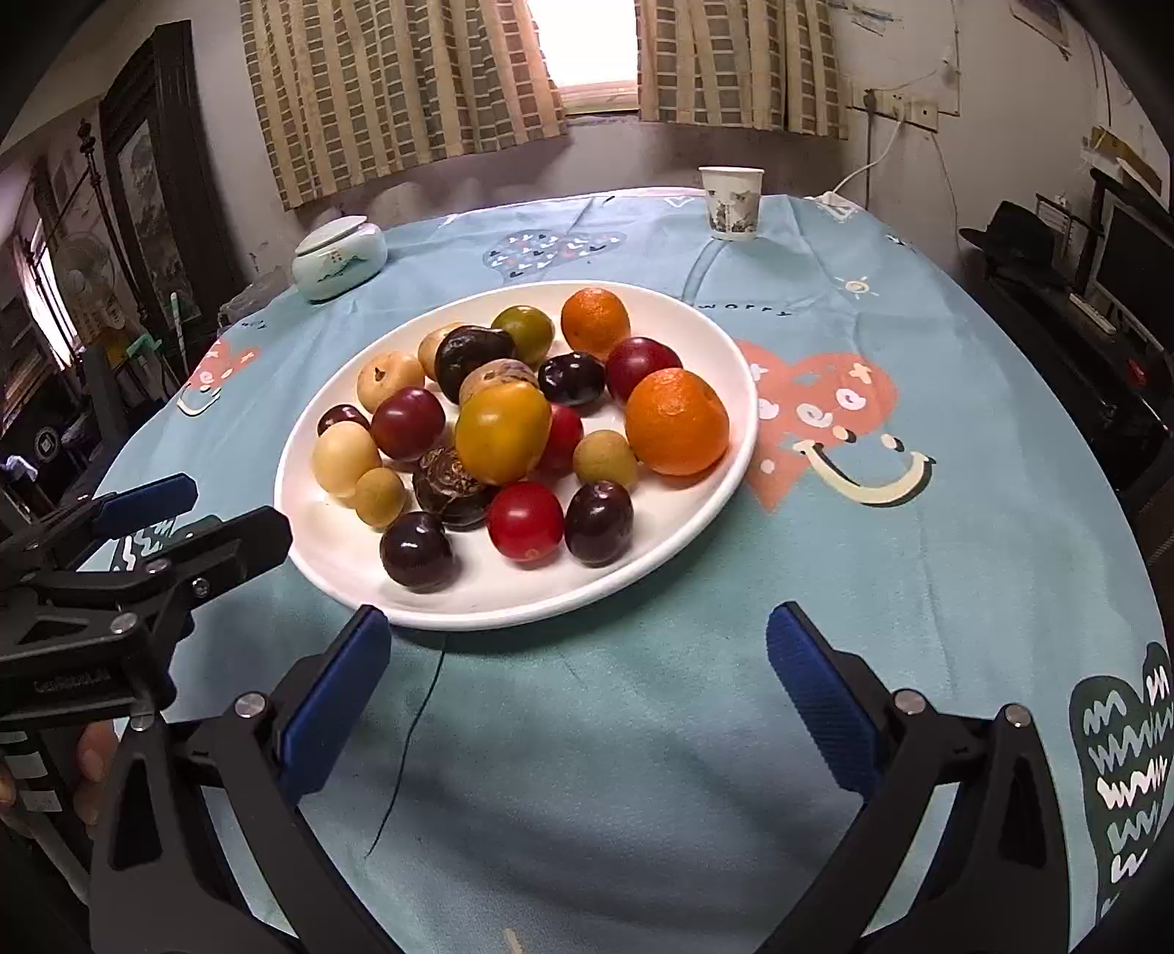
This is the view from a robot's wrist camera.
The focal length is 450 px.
Question: what depth is the red fruit located at (523, 521) at
A: 106 millimetres
B: 68 millimetres
C: 166 millimetres
D: 43 millimetres
Answer: C: 166 millimetres

Question: How wide should I open the fingers to get around the red fruit located at (523, 521)?
A: 60 millimetres
B: 29 millimetres
C: 123 millimetres
D: 14 millimetres
Answer: B: 29 millimetres

Question: Distance of the white plate located at (336, 551) from the lens?
A: 188 millimetres
B: 515 millimetres
C: 311 millimetres
D: 854 millimetres
Answer: A: 188 millimetres

